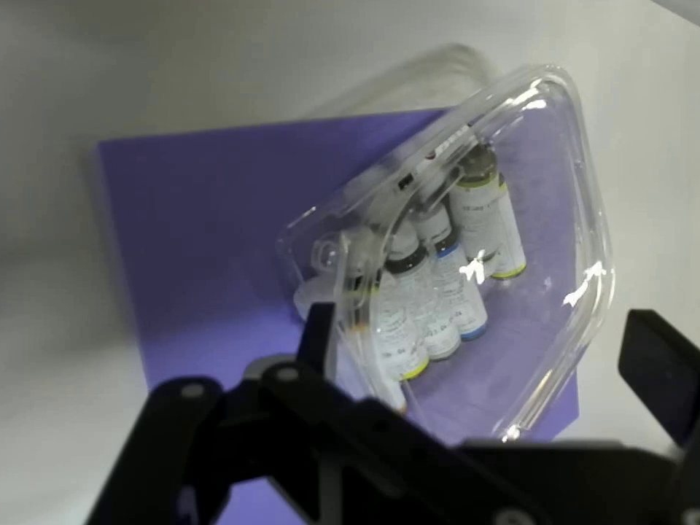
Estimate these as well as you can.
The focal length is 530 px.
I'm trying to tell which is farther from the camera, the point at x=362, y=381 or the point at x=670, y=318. the point at x=670, y=318
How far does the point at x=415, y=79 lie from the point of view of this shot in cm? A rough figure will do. 28 cm
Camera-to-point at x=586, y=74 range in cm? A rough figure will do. 40 cm
